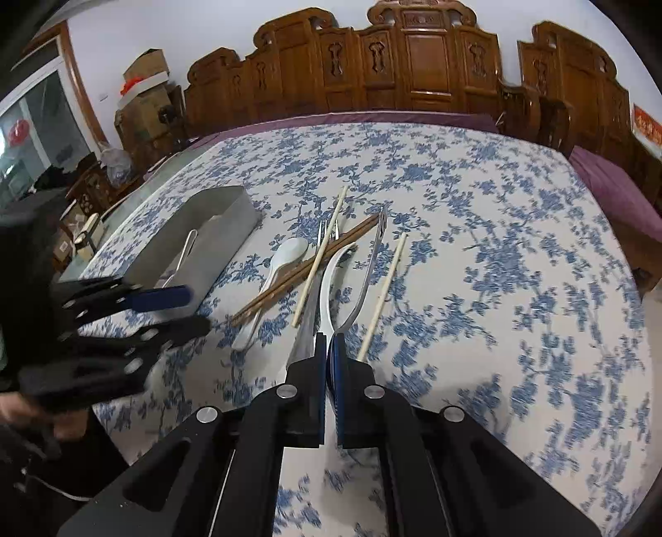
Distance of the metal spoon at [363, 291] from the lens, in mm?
240
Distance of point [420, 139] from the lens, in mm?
454
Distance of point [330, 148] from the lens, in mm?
486
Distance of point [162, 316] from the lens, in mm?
231
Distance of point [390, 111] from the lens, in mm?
966
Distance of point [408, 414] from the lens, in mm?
67
